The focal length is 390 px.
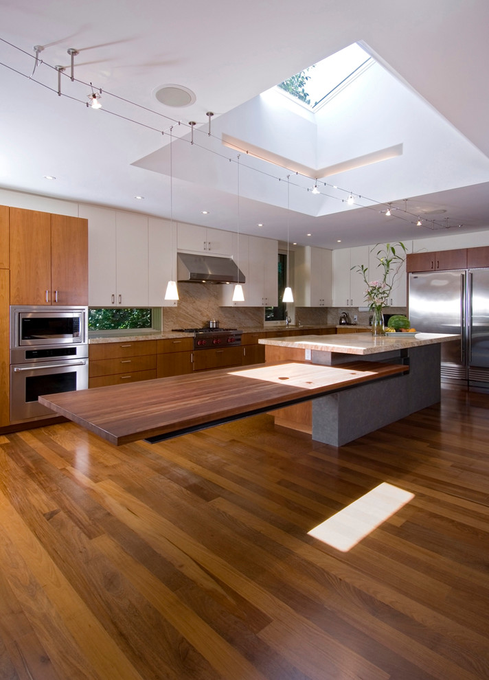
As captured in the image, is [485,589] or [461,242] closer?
[485,589]

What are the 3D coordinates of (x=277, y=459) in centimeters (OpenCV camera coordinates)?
(26, 95, 311)

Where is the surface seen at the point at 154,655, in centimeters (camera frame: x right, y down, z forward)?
(-31, 109, 135)

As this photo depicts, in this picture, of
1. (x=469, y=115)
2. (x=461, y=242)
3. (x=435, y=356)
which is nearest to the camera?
(x=469, y=115)

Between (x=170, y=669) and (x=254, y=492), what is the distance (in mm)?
1306

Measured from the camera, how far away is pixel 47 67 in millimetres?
2004

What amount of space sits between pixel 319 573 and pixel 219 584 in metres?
0.46

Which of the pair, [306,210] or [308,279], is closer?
[306,210]

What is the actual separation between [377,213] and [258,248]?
2.10 m

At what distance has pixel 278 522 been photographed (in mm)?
2207

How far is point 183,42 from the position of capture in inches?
72.9

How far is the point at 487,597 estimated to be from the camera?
163cm

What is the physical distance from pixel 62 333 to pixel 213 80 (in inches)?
118

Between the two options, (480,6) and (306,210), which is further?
(306,210)

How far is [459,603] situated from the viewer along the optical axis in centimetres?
159

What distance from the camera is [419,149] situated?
4.12 metres

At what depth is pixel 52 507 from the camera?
2.38 m

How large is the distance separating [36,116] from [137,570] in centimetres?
269

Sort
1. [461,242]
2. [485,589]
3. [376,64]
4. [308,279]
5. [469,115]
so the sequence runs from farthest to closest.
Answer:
[308,279]
[461,242]
[376,64]
[469,115]
[485,589]

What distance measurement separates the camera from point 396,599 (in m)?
1.62

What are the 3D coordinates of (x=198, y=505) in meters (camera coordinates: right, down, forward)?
(-0.28, 1.01, 2.40)

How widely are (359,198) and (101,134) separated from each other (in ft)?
10.1

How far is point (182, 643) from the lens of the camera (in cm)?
140
